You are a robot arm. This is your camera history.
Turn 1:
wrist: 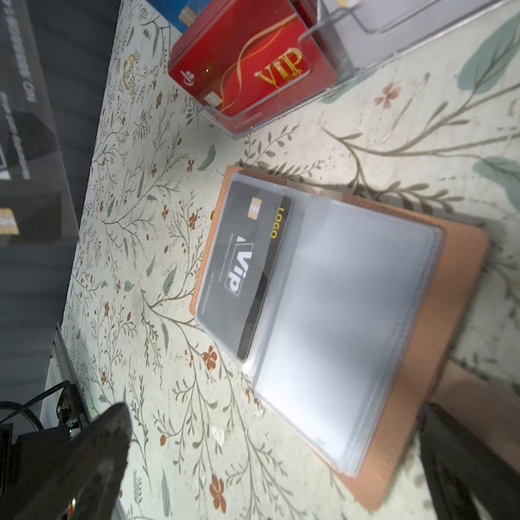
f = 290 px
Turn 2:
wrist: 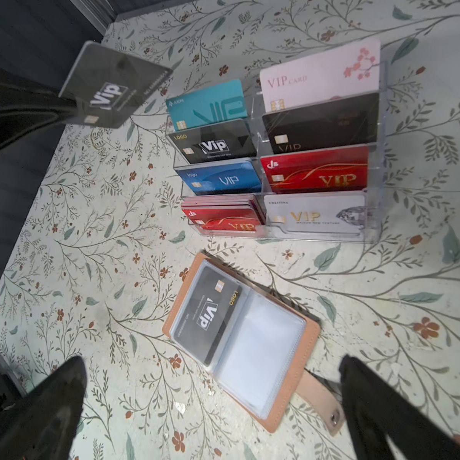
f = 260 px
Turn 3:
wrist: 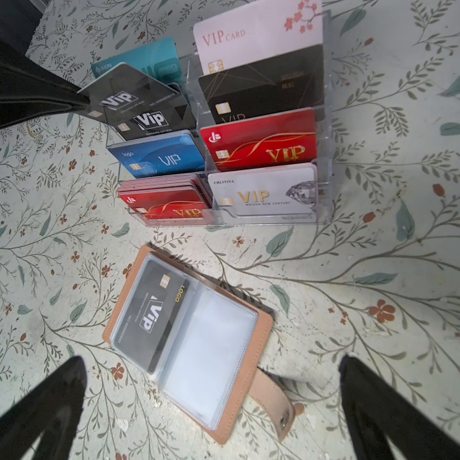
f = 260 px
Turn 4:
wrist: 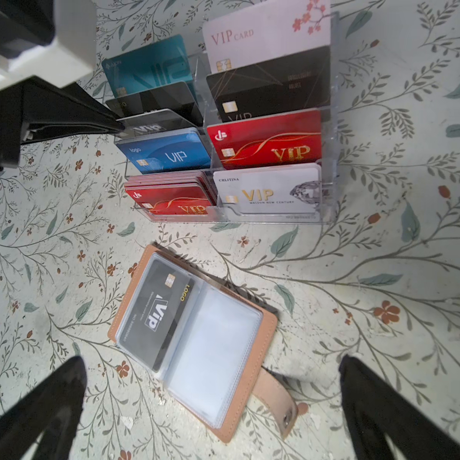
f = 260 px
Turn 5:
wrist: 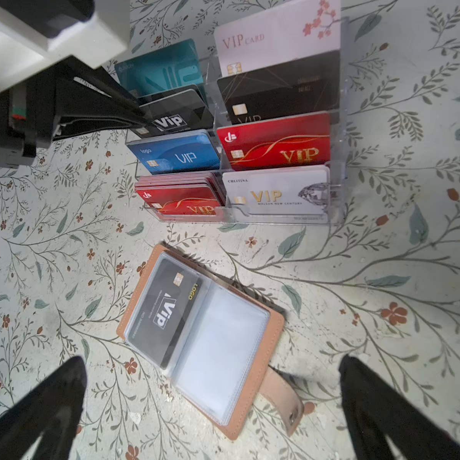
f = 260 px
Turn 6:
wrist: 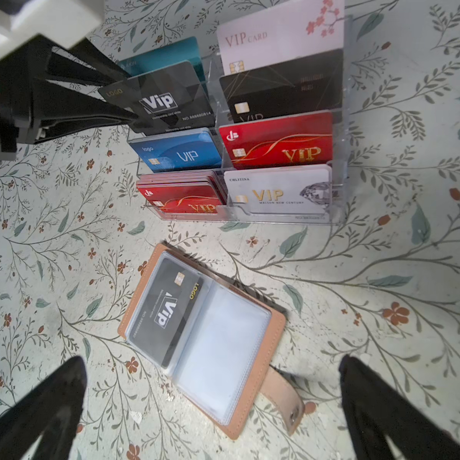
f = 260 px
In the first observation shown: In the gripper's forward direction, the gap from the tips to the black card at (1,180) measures 0.052 metres.
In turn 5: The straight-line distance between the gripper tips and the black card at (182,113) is 0.201 metres.
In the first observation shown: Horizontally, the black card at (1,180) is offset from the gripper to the left.
